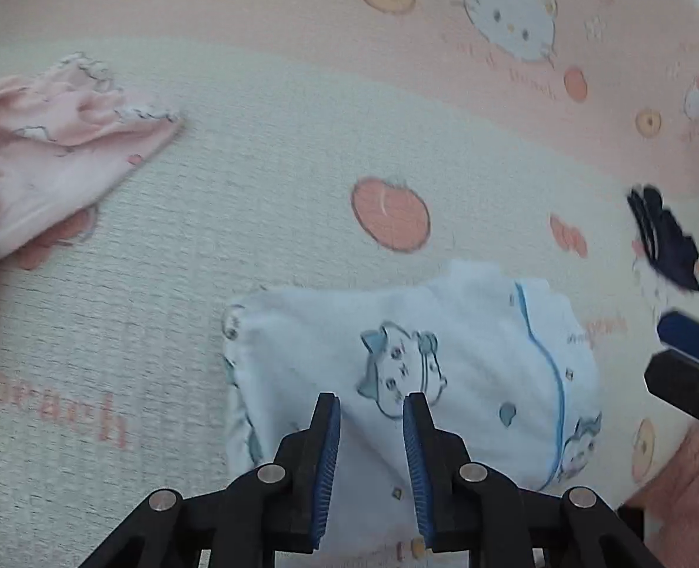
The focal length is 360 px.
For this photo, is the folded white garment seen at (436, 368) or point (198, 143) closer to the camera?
folded white garment seen at (436, 368)
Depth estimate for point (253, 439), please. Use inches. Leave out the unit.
6.1
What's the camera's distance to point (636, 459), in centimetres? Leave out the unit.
24.2
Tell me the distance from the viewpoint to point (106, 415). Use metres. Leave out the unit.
0.139
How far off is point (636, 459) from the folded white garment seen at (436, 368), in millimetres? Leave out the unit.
281
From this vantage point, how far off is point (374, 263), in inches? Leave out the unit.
8.8
